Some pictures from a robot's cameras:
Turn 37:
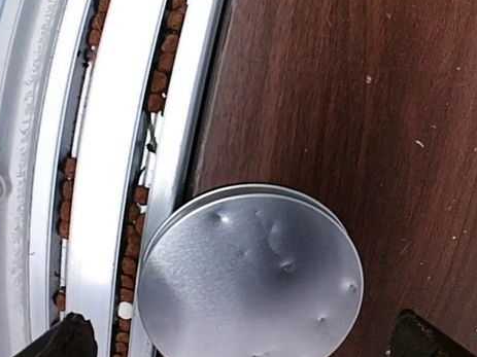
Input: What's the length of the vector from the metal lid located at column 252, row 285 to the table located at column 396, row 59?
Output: about 0.10 meters
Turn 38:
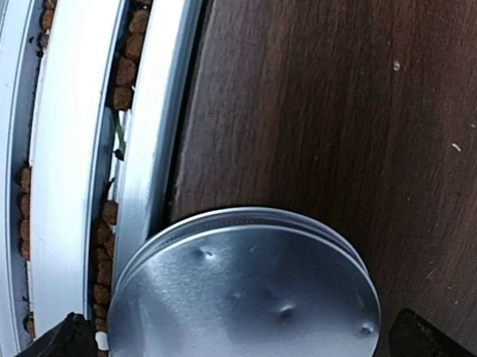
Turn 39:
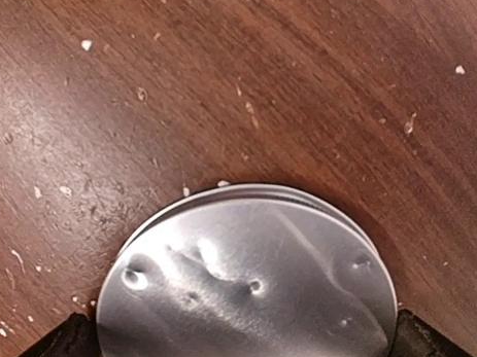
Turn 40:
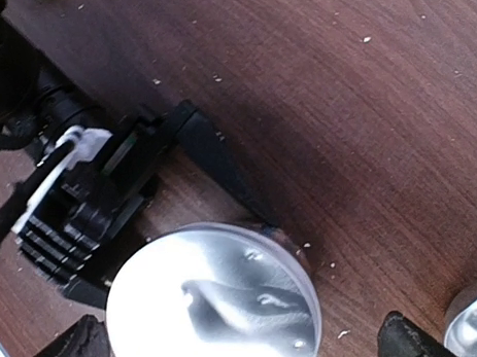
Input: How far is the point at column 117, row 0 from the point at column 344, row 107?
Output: about 0.21 meters
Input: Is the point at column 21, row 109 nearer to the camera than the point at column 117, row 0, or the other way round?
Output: the point at column 21, row 109
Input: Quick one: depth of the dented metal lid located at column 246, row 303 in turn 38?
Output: about 0.09 meters
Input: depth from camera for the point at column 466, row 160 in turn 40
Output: about 0.21 meters
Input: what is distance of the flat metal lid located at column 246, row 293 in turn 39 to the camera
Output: about 0.08 meters
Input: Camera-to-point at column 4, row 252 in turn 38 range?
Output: about 0.10 meters
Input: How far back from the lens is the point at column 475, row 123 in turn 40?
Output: about 0.21 meters
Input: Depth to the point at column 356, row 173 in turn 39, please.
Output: about 0.09 meters
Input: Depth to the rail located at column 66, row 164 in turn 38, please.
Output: about 0.09 meters
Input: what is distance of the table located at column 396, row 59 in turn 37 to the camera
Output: about 0.12 meters
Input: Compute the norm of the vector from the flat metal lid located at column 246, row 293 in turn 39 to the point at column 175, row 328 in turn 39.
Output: about 0.02 meters
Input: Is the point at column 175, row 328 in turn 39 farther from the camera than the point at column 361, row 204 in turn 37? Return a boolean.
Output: false
